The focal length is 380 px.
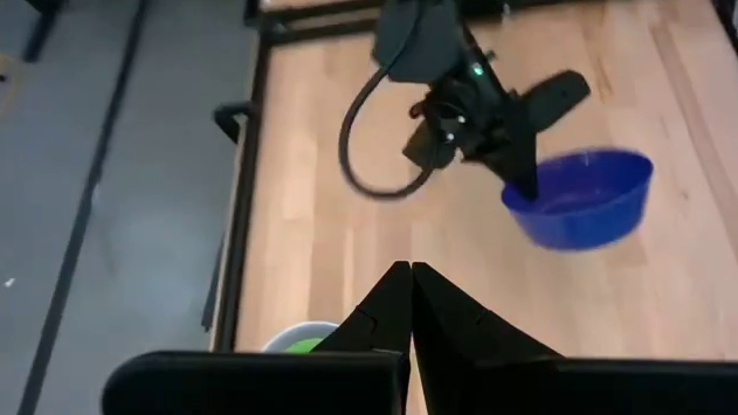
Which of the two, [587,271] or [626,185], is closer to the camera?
[626,185]

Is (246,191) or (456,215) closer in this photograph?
(456,215)

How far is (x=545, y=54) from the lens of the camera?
1.963 feet

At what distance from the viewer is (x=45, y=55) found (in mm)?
2240

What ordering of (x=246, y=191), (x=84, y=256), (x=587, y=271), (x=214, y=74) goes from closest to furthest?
1. (x=587, y=271)
2. (x=246, y=191)
3. (x=84, y=256)
4. (x=214, y=74)

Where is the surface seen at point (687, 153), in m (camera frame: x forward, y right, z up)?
(0.497, 0.425, 0.072)

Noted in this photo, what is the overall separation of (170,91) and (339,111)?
5.511 ft

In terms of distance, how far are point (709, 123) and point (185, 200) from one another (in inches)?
66.84

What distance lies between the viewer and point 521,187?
0.363 metres

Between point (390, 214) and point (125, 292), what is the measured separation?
1.444 metres

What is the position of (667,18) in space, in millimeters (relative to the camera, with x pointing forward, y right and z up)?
(584, 466, 296)

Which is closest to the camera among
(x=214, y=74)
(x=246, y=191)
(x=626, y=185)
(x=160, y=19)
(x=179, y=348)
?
(x=626, y=185)

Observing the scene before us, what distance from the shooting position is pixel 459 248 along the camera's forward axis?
502mm

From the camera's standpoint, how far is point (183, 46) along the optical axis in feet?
6.724

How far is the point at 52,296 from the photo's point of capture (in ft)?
5.155

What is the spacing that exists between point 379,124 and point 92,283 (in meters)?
1.568

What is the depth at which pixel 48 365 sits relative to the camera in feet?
4.743

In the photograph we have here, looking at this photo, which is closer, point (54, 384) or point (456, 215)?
point (456, 215)

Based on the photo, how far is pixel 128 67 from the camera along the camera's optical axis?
206.7 cm

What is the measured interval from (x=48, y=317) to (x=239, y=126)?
151.2cm

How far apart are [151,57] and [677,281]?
2416 mm

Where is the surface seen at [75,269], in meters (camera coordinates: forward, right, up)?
(1.602, -1.249, -0.264)

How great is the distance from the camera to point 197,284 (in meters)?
1.470
